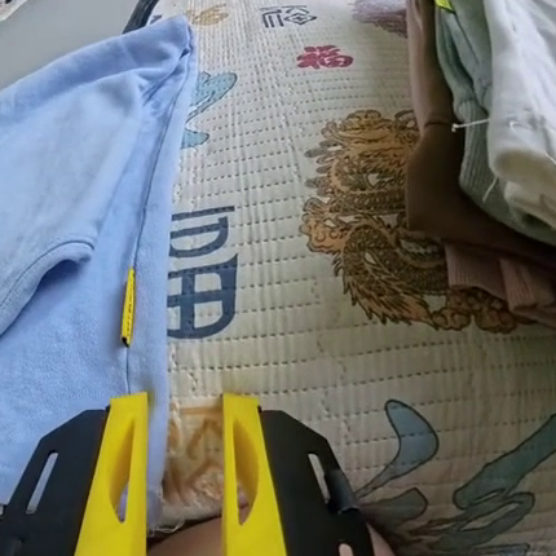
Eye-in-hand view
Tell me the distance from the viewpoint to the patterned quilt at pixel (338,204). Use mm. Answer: 215 millimeters
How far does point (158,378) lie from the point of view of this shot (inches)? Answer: 6.4 inches
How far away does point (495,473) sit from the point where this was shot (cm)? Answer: 15.3 centimeters
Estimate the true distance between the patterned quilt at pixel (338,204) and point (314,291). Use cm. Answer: 5.8 centimeters
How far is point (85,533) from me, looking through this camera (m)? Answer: 0.053 meters
